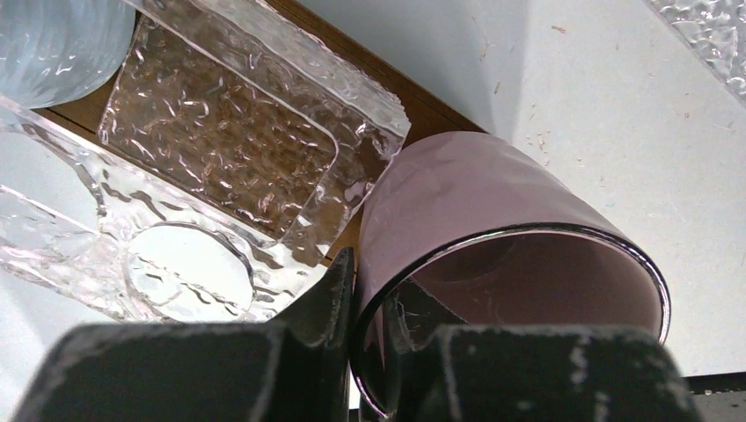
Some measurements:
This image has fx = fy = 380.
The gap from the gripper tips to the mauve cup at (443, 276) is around 4.2 cm.
